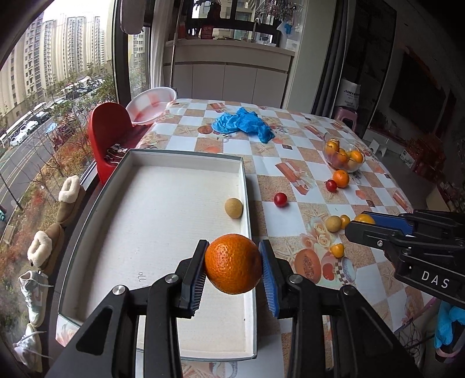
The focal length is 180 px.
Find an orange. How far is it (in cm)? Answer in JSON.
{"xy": [233, 259], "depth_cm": 9.0}
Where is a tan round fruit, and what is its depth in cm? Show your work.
Location: (233, 206)
Endpoints: (233, 198), (233, 218)
Size in pixels = 218 - 198 = 20 px
Real size ≈ 2.8 cm
Distance = focal length * real size / size in pixels = 180 * 2.8 / 20 = 25.2 cm
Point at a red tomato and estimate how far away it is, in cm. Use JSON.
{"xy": [280, 200], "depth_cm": 27.1}
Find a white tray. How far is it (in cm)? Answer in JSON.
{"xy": [162, 201], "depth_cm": 25.2}
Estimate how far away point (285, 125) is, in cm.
52.4
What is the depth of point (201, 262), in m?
0.09
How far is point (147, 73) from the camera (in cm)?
124.2
